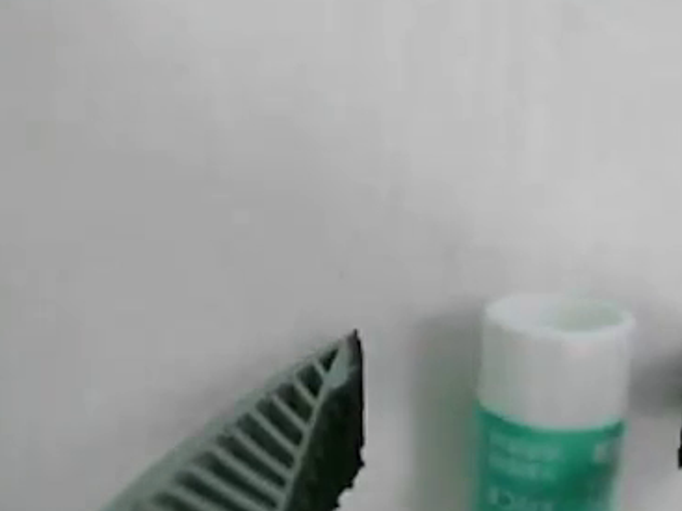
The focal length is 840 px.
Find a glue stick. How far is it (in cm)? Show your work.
Position in the image: (547, 508)
Endpoints: (474, 472), (614, 481)
Apparent span = √((614 - 474)² + (481 - 472)²) = 140 px
Physical span ≈ 2.0 cm
Distance = focal length × physical span / apparent span = 840 × 2.0 / 140 = 12.0 cm
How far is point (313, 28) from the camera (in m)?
0.127
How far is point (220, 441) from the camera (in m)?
0.104
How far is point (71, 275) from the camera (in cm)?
14.0
